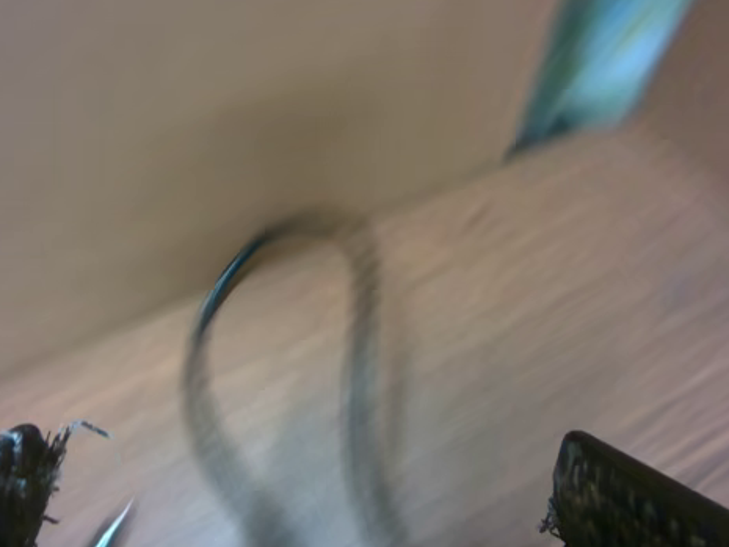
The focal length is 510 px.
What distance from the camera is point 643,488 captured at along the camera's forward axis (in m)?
0.076

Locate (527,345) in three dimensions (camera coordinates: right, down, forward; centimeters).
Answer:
(7.6, 3.4, 24.9)

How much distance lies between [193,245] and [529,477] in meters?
0.174

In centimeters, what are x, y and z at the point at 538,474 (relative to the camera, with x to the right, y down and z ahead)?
(7.1, 8.3, 21.7)

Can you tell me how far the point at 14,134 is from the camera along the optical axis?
150 millimetres

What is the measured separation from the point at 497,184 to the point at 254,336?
0.538 feet

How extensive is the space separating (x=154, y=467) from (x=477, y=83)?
0.226 meters

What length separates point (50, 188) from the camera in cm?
16.9

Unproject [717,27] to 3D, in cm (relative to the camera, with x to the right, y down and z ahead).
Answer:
(16.0, -11.2, 24.7)

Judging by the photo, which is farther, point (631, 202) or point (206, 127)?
point (631, 202)

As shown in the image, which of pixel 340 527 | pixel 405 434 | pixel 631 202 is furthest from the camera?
pixel 631 202

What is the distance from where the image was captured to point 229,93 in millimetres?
177

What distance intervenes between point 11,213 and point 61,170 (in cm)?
2.6

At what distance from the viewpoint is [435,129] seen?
246 mm

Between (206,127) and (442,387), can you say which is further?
(442,387)

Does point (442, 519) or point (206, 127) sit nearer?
point (206, 127)

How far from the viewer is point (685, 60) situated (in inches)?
10.28

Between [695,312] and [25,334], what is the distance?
1.024 ft

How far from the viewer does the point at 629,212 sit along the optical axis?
0.292m

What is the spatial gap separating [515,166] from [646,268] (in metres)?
0.089

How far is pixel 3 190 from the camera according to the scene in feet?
0.529

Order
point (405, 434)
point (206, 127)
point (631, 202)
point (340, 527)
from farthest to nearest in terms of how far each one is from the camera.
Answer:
point (631, 202), point (405, 434), point (340, 527), point (206, 127)

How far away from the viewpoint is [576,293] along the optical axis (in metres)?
0.264
